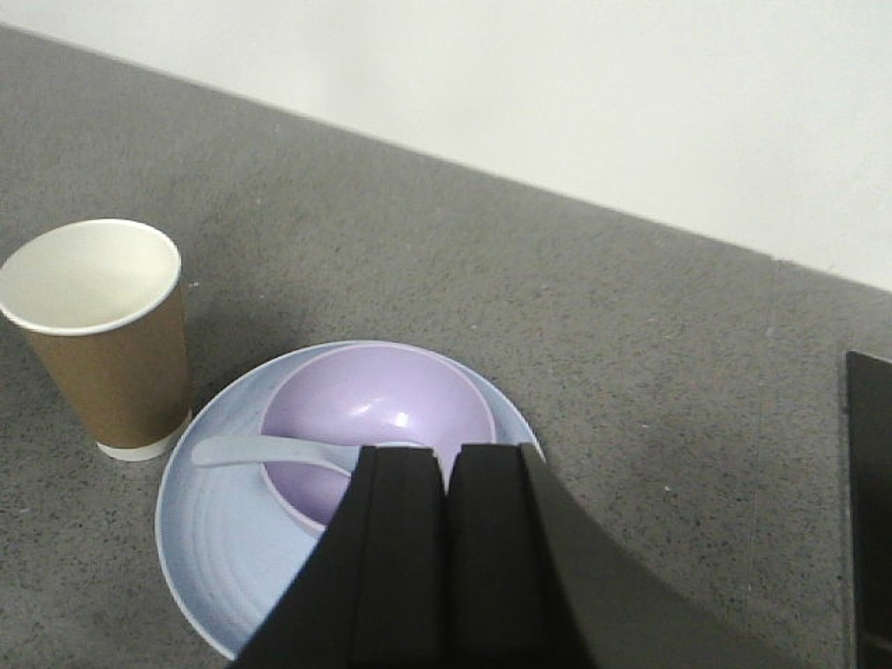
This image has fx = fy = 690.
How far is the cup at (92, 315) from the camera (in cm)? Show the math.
Physical span ≈ 13.9 cm
Edges: (85, 222), (103, 451)
Span in pixels = sqrt((103 - 85)^2 + (451 - 222)^2) = 230 px
Distance = focal length * physical span / span in pixels = 690 * 13.9 / 230 = 41.7 cm
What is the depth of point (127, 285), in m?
0.407
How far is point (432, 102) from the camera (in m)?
0.680
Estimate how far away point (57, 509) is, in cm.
39.8
